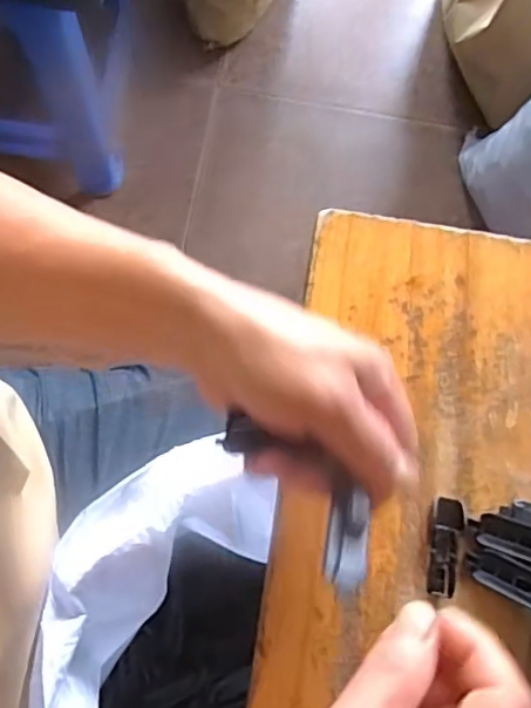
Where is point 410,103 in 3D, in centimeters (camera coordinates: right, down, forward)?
(28.8, -50.7, 134.0)

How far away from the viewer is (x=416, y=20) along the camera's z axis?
1.390 meters

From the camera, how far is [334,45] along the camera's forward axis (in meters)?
1.358

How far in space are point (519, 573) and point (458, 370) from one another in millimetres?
114

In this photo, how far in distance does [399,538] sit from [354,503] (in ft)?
0.289

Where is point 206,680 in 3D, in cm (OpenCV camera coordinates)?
(-6.0, 31.9, 64.4)

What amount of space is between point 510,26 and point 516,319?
94.9 centimetres

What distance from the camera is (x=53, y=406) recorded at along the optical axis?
0.514 meters

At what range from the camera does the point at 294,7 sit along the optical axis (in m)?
1.375

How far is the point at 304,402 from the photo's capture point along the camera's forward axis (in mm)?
289

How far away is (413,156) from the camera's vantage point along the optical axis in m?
1.339

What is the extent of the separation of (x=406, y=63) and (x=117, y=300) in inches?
48.12

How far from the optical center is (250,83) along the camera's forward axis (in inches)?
52.61

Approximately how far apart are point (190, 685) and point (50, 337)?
44.3 cm

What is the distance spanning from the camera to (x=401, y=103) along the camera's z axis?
1.334 meters

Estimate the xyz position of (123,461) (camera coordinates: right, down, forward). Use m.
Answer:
(-0.117, 0.087, 0.524)

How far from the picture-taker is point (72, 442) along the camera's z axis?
51.9 centimetres
